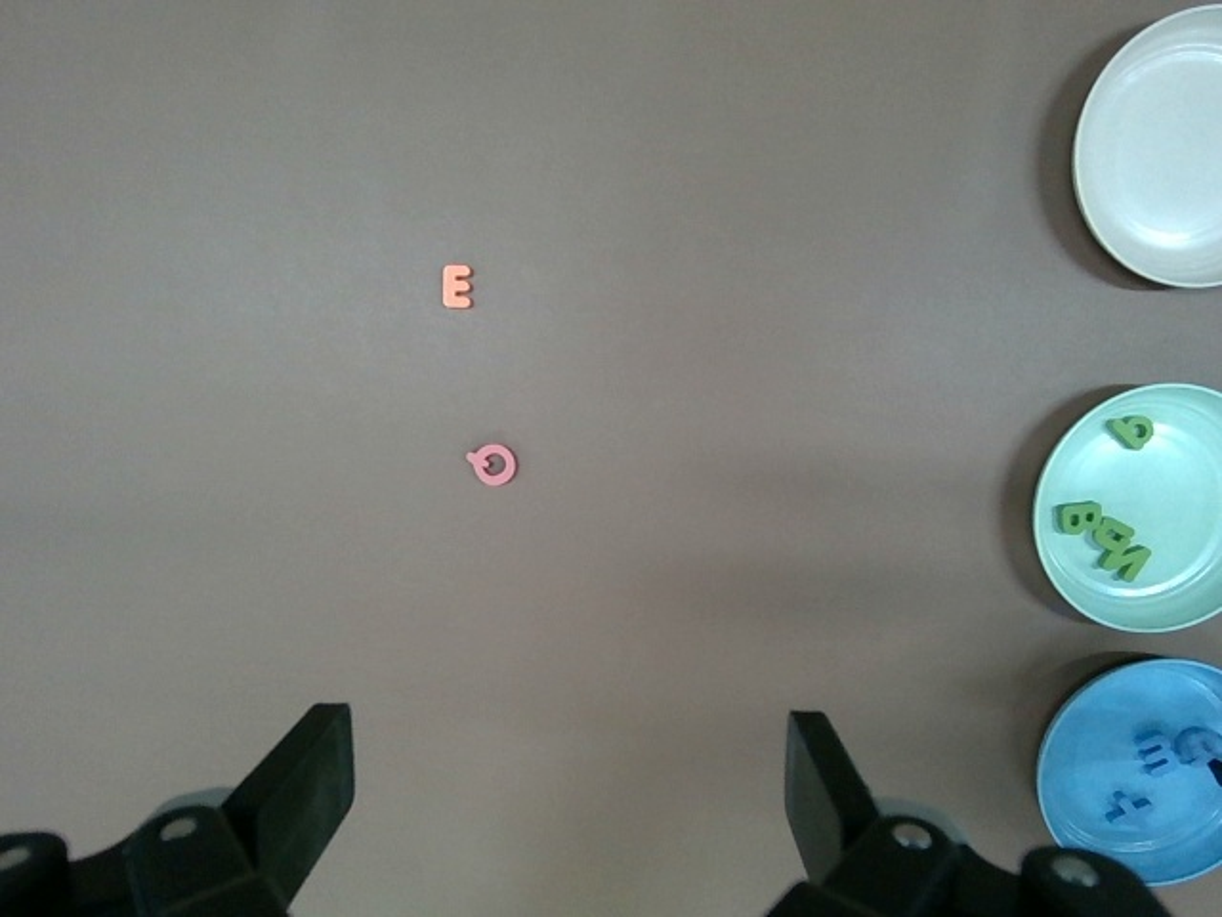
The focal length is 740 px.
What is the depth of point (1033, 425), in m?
0.587
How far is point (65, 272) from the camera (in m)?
0.566
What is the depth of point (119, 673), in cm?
60.8
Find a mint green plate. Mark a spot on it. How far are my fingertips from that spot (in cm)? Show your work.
Where the fingertips would meet: at (570, 746), depth: about 16.4 cm
Mint green plate: at (1159, 488), depth: about 58.8 cm
Forward = object depth - fingertip depth = 58.8 - 16.4 = 42.4 cm
Right of the fingertips: about 44.6 cm
Down from the fingertips: about -4.5 cm
Straight-line distance = sqrt(forward^2 + right^2 + down^2) = sqrt(42.4^2 + 44.6^2 + (-4.5)^2) = 61.7 cm
